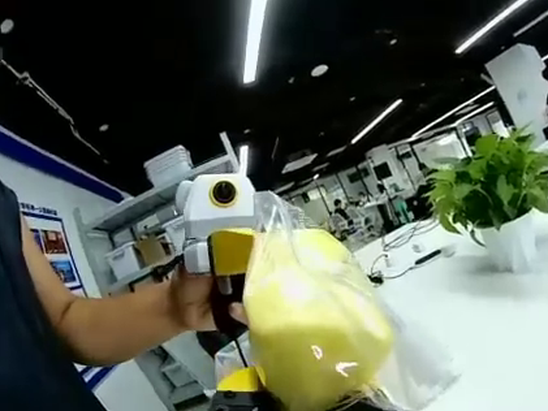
Q1. 8 feet — is the spot at pixel 102,180 closer than that to the camera? Answer yes or no.
A1. No.

Q2. Is the spot at pixel 275,33 in excess of 4 feet from the lens? Answer yes or no.
A2. Yes.

Q3. Quick one: depth of the spot at pixel 259,171? In feet, please.
A3. 18.3 feet.

Q4. How far from the camera would you say the spot at pixel 432,112 is? In feet, please.
A4. 15.6 feet.

Q5. distance camera the spot at pixel 176,234
In feet, please.
A5. 6.6 feet.

Q6. Could you work out the distance between the spot at pixel 275,33 and the spot at pixel 259,171? In feet, please.
A6. 11.3 feet.

Q7. Depth reading at the spot at pixel 272,31? In feet, please.
A7. 7.4 feet.

Q8. Report the depth value at the spot at pixel 501,85. In feet, please.
A8. 11.1 feet.

